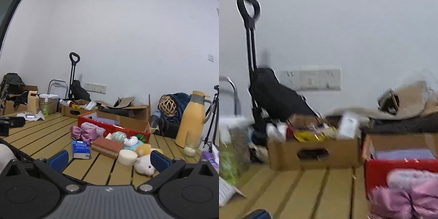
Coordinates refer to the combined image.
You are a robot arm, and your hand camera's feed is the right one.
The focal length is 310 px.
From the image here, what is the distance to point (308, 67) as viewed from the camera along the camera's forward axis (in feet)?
4.326

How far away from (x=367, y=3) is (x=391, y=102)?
1.567 feet

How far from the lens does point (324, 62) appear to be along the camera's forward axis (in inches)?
51.54

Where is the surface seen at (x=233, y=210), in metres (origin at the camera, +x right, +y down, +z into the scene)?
(-0.167, 0.168, 0.499)

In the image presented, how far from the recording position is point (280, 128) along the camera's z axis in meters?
0.773

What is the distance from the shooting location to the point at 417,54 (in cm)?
126.1

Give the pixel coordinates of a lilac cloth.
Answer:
[405,154]

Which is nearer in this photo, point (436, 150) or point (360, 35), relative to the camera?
point (436, 150)

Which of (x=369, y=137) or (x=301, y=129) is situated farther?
(x=301, y=129)

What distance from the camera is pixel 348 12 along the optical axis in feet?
4.188

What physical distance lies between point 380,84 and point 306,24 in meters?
0.404

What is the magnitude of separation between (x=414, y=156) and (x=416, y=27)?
774 mm

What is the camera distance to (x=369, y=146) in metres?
0.621

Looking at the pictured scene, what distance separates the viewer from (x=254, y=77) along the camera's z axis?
3.658 feet

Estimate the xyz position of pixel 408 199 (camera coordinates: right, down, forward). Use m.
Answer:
(0.110, 0.124, 0.410)

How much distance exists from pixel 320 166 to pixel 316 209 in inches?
8.94

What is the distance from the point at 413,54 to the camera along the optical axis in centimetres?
126.3

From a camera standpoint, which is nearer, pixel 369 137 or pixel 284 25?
pixel 369 137
